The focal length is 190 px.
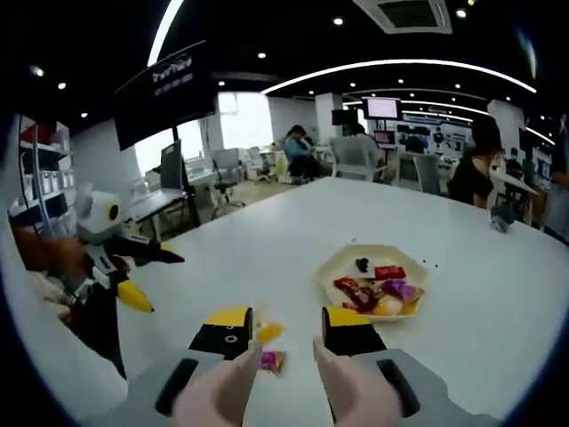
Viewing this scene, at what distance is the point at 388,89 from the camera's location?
3842 millimetres

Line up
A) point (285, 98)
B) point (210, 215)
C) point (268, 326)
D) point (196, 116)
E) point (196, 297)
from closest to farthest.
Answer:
point (268, 326)
point (196, 297)
point (196, 116)
point (210, 215)
point (285, 98)

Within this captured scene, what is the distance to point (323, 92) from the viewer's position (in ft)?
16.902

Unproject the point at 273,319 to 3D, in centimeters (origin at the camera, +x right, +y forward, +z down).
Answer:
(-2.4, 28.1, 16.5)

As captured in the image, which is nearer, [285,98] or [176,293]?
[176,293]

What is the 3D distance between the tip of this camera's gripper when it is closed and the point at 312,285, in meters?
0.233

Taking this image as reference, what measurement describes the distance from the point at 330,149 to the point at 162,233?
8.502 feet

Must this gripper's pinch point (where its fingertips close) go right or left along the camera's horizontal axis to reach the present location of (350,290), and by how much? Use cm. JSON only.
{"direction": "right", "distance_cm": 9.8}

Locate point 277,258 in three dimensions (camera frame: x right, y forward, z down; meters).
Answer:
(-0.024, 0.439, 0.090)

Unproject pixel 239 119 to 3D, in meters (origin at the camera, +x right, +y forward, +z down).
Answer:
(-1.355, 4.622, -2.826)

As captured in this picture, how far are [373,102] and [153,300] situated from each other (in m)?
2.998

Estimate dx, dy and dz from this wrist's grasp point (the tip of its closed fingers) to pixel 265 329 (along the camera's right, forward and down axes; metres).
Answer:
(-0.045, 0.122, 0.110)

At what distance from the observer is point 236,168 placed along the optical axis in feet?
8.637

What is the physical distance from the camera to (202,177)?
1940mm

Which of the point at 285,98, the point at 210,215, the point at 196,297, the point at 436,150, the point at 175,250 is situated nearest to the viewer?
the point at 196,297

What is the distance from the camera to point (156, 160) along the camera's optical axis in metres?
3.280

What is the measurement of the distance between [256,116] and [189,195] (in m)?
5.021

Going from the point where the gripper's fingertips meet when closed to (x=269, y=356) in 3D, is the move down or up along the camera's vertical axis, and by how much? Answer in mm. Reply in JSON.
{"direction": "down", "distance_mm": 128}

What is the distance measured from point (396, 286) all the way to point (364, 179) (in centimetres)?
163.5

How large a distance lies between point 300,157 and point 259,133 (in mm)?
3175

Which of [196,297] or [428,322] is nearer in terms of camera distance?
[428,322]

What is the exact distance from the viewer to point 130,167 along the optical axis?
9.395 ft

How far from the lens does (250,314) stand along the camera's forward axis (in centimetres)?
9.3

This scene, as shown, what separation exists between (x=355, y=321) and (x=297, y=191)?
2.849ft

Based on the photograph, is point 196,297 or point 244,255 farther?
point 244,255

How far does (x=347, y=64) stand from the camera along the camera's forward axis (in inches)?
107.76

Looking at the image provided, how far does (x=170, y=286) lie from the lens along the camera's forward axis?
36.5 centimetres
